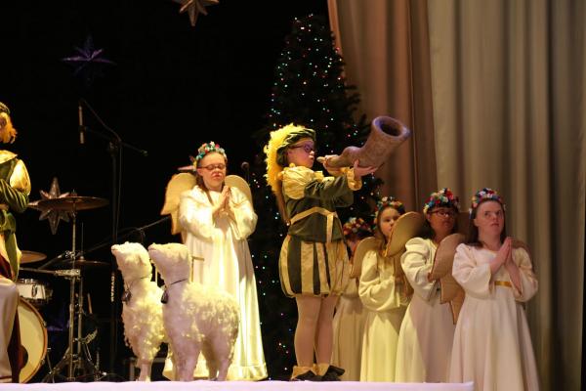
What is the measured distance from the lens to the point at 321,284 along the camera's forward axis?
29.1 feet

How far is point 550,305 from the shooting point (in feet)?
38.4

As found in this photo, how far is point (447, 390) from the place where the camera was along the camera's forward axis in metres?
3.45

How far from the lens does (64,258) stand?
43.6 ft

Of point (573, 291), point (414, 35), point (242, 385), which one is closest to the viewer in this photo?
point (242, 385)

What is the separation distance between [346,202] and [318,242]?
32 centimetres

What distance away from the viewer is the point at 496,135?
1258 centimetres

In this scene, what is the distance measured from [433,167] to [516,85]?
1.64 m

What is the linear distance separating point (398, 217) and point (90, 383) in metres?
6.88

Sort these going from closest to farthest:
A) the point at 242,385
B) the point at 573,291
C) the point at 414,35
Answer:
the point at 242,385
the point at 573,291
the point at 414,35

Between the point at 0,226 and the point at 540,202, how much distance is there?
15.9ft

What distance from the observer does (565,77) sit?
482 inches

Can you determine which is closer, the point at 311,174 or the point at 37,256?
the point at 311,174

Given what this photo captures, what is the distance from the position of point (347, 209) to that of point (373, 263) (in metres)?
1.72

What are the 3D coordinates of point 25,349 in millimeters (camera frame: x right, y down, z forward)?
(-1972, 1135, 11532)

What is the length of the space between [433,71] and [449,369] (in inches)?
178

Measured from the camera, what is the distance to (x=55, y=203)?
12.0 meters

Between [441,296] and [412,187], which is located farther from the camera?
[412,187]

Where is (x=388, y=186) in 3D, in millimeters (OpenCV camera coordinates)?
(836, -81, 13709)

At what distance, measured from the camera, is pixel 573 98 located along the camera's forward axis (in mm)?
12223

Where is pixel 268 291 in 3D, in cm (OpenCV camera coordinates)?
(-19, 72, 1174)

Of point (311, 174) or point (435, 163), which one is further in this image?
point (435, 163)

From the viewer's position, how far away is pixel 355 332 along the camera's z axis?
11105 millimetres
